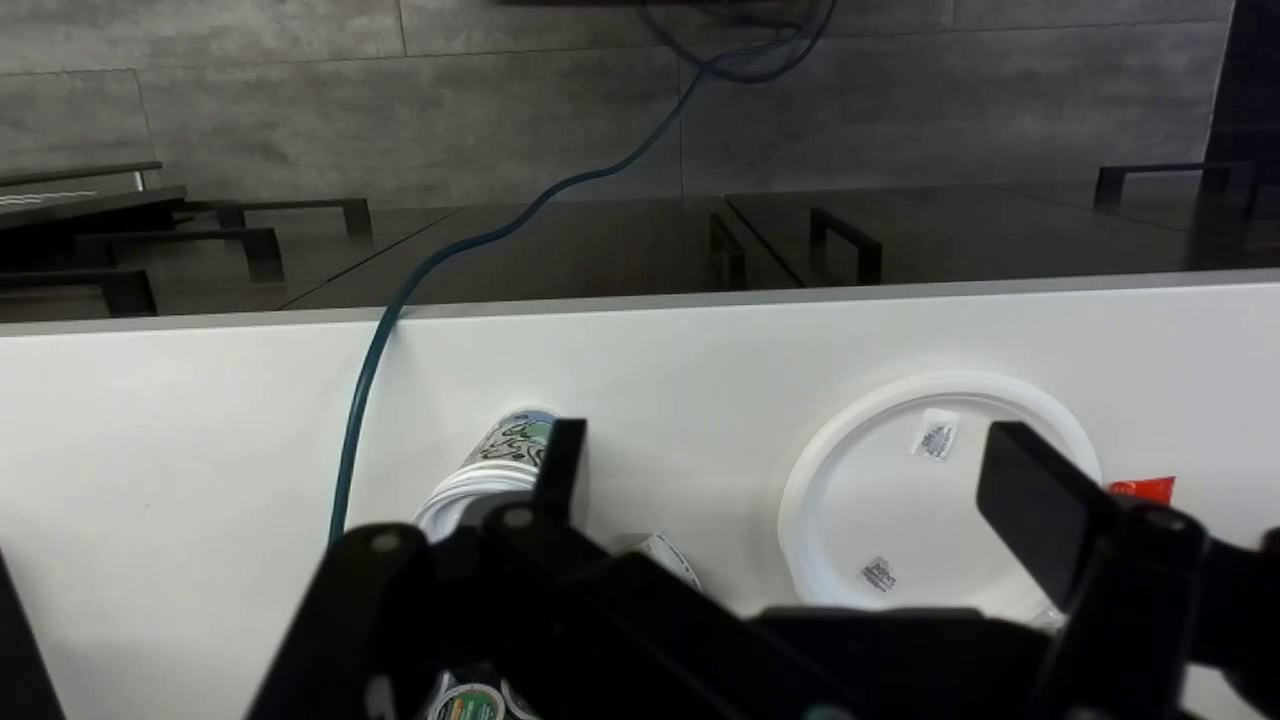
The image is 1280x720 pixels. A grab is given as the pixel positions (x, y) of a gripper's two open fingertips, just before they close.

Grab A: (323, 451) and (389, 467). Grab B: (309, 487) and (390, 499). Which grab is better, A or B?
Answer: A

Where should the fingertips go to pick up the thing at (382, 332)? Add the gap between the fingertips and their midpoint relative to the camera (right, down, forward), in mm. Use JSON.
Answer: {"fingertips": [[346, 401], [388, 410]], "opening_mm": 29, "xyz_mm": [-188, 29, 495]}

